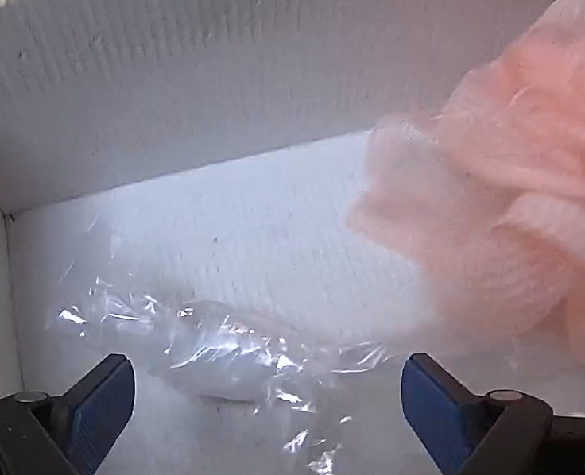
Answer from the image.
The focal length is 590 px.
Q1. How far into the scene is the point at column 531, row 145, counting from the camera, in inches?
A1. 6.2 inches

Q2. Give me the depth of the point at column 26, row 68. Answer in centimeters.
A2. 17.8 centimeters

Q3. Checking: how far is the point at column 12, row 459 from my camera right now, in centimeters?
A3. 7.5 centimeters

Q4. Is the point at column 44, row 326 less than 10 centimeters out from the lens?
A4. No

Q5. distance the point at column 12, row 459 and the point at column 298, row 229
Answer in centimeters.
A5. 17.7 centimeters

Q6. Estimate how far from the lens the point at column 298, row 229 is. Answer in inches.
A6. 9.6 inches

